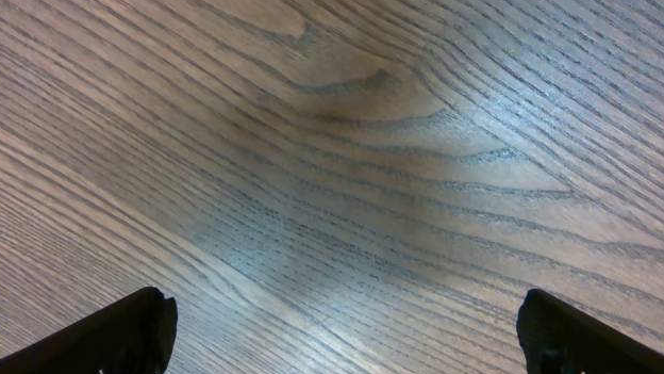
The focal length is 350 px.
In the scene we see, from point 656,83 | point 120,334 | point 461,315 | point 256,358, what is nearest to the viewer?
point 120,334

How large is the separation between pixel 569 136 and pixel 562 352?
0.310 ft

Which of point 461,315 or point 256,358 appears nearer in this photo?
point 461,315

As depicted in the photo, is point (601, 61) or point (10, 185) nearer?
point (601, 61)

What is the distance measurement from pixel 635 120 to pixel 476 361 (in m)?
0.129

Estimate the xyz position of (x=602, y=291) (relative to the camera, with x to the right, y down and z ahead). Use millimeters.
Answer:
(122, 47, 153)

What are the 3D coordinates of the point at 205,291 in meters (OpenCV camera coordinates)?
(-0.067, 0.056, 0.184)

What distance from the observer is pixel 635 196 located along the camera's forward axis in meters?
0.140

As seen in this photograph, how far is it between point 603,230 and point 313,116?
0.439 ft

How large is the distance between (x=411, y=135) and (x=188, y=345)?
169 millimetres

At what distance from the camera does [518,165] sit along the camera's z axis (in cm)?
14.3

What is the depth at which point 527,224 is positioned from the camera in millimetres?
149

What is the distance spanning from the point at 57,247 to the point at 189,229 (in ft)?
0.269

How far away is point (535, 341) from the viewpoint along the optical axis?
8.5 cm

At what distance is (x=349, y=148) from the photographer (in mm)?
151

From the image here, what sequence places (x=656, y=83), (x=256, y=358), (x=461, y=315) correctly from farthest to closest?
(x=256, y=358)
(x=461, y=315)
(x=656, y=83)

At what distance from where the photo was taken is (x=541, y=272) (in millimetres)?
155

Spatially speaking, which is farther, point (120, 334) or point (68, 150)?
point (68, 150)

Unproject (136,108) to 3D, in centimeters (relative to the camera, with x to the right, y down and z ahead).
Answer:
(-9.0, -3.6, 15.9)

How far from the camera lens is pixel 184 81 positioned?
0.152m

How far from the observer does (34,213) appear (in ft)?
0.608

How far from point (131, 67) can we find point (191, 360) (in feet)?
0.529

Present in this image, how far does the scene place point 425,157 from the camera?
0.483 ft
